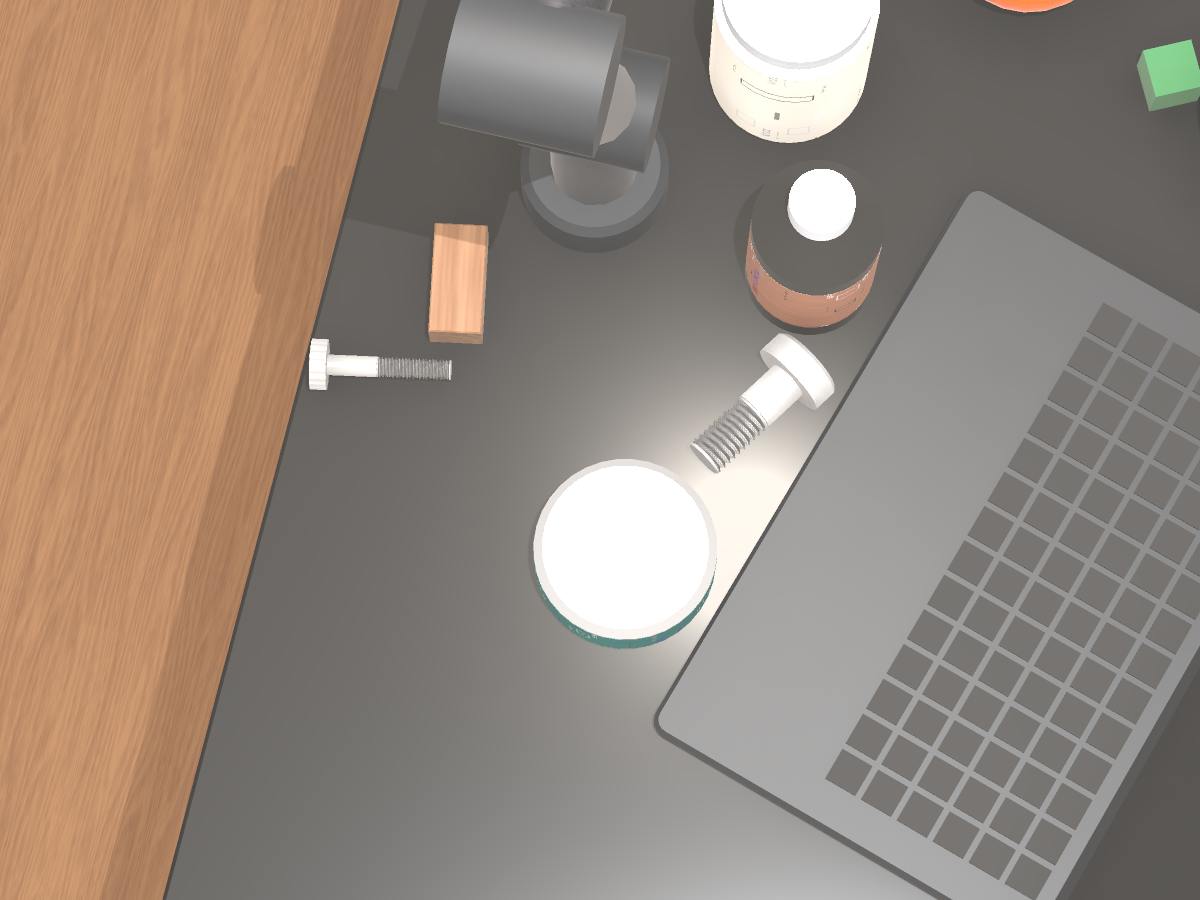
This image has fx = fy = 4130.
Q: Estimate how far from the lens pixel (675, 529) is. Report lengths in metres.
A: 1.91 metres
Q: Distance between the laptop near (984, 588) and the bolt near (366, 366) please
Report lengths in metres.
A: 0.31 metres
Q: Need the closer of the bolt near (366, 366) and pixel (518, 101) to the camera.
A: Pixel (518, 101)
Q: What is the depth value of pixel (851, 29), in metres?
A: 1.86 metres
Q: what is distance of the laptop near (984, 588) to the camera
Report lengths in metres.
A: 1.92 metres
Q: Depth reading at the can near (625, 553), in metres?
A: 1.90 metres
Q: Find the depth of pixel (1102, 345). Report lengths in metres.
A: 1.95 metres
